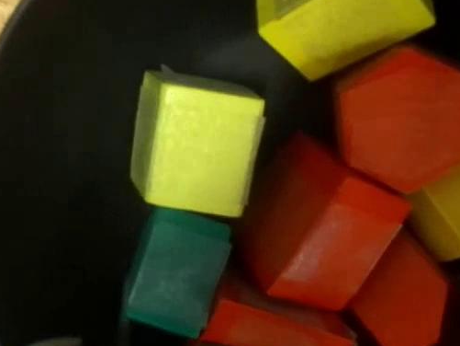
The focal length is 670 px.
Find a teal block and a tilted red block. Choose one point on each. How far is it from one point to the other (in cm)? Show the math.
Teal block: at (177, 274), depth ≈ 19.0 cm
Tilted red block: at (323, 235), depth ≈ 18.4 cm
Difference in the image plane ≈ 4.1 cm
Depth difference = 19.0 − 18.4 = 0.6 cm
Straight-line distance = √(difference in the image plane² + depth difference²) = √(4.1² + 0.6²) = 4.1 cm
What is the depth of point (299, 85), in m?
0.206
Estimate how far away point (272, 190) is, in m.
0.204
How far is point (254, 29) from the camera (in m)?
0.200
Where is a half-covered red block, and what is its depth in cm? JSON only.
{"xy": [277, 337], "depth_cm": 19.0}
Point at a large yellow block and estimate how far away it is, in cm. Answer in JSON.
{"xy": [346, 3], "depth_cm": 16.5}
